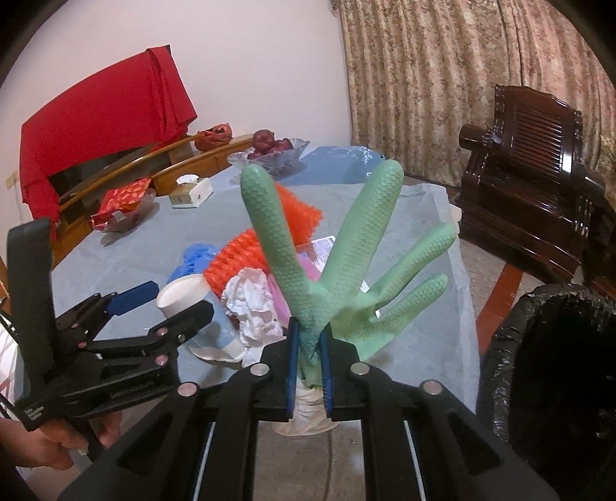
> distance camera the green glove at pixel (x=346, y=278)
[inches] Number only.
4.6
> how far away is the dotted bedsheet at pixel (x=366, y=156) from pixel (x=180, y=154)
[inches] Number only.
Can't see any dotted bedsheet.
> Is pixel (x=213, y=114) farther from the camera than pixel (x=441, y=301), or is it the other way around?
pixel (x=213, y=114)
